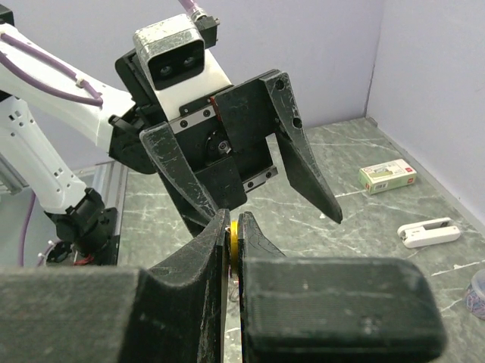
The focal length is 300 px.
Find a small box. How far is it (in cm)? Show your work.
Pixel: (388, 175)
Edges: (360, 182), (414, 170)
Span in pixels = √((414 − 360)² + (182 − 170)²) = 55 px
Physical span ≈ 11.9 cm
Distance from the camera = focal length × physical span / span in pixels = 300 × 11.9 / 55 = 64.9 cm
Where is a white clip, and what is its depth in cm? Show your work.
Pixel: (435, 231)
Edges: (400, 237), (457, 228)
Span in pixels = √((457 − 400)² + (237 − 228)²) = 58 px
Physical span ≈ 10.4 cm
Distance from the camera = focal length × physical span / span in pixels = 300 × 10.4 / 58 = 53.8 cm
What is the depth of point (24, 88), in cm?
32.4
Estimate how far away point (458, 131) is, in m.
0.608
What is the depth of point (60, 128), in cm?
75.1
